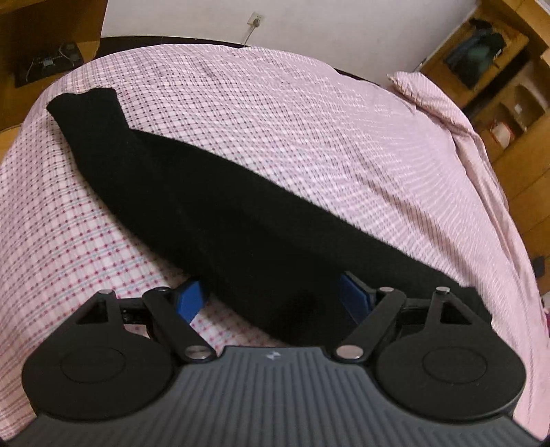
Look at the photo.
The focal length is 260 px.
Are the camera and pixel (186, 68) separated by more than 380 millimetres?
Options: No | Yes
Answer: No
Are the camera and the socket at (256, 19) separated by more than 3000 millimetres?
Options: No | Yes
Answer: No
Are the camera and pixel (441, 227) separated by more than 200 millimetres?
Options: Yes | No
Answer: Yes
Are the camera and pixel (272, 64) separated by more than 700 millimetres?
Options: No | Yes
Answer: No
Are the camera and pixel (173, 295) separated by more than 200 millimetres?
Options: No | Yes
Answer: No
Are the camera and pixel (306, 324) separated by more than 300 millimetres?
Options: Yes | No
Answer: No
